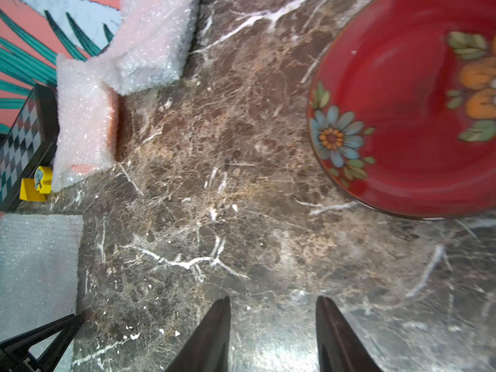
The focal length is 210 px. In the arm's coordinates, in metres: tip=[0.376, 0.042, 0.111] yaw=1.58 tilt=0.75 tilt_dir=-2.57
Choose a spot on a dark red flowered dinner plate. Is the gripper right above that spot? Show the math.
Dark red flowered dinner plate: pixel (426, 129)
Spot straight below the gripper: (320, 270)
Error right in the picture ≈ 0.082 m
Error up in the picture ≈ 0.102 m
Picture right, in the arm's axes = (cos(yaw), sin(yaw)) = (cos(1.58), sin(1.58)) = (-0.009, 1.000)
Picture up, in the arm's axes = (-sin(yaw), cos(yaw)) = (-1.000, -0.009)
Move = error right × picture right + error up × picture up = 0.082 × (-0.009, 1.000) + 0.102 × (-1.000, -0.009) = (-0.103, 0.081) m
Target = tip + move = (0.376, 0.042) + (-0.103, 0.081) = (0.273, 0.123) m
Distance to move = √((-0.103)² + 0.081²) = 0.131 m
Lined up (within 0.02 m)? 0.131 ≥ 0.02, so no
